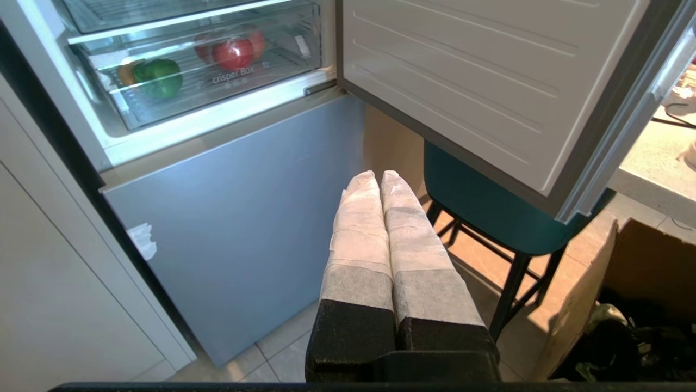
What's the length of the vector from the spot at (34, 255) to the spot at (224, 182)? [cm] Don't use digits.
Thirty-eight centimetres.
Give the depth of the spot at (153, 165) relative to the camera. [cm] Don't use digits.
Sixty-six centimetres.
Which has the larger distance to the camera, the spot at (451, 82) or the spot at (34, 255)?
The spot at (34, 255).
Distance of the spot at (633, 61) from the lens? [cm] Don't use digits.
Thirty-eight centimetres.
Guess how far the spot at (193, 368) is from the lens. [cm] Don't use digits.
One hundred seventeen centimetres.
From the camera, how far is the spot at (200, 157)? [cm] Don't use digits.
Sixty-nine centimetres.
